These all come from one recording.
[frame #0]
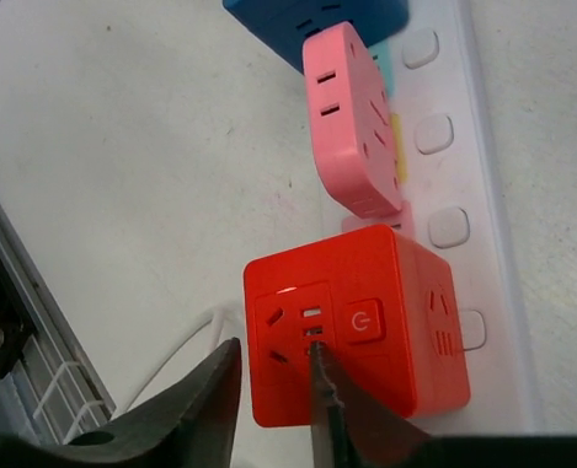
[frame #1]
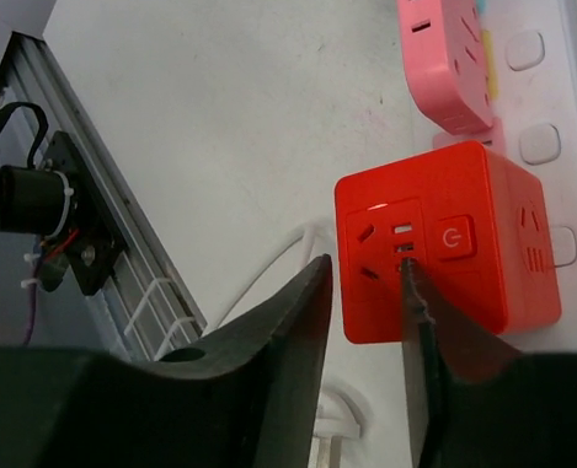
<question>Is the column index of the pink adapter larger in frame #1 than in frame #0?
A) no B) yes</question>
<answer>B)</answer>
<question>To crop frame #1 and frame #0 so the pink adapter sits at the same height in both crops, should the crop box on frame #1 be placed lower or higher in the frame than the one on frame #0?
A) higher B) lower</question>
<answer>A)</answer>
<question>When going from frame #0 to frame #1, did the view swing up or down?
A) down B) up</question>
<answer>A)</answer>
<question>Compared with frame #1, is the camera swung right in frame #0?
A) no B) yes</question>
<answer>B)</answer>
